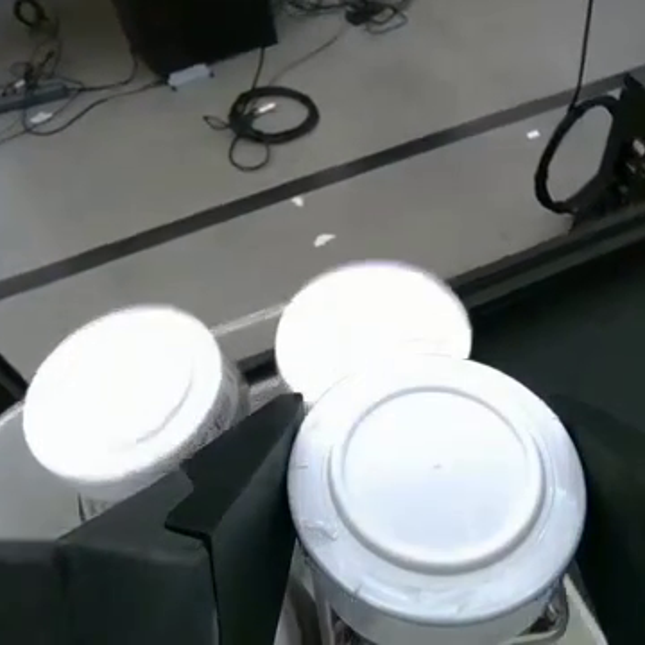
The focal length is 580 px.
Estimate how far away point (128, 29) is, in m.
2.044
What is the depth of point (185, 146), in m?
1.832
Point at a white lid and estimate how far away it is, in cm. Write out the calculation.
Pixel: (434, 481)
Edge pixels: (289, 490), (583, 490)
Span in the image = 583 - 289 = 294 px
Real span ≈ 4.4 cm
Depth = focal length · real span / span in the image = 580 · 4.4 / 294 = 8.7 cm
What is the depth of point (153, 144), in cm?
185.2
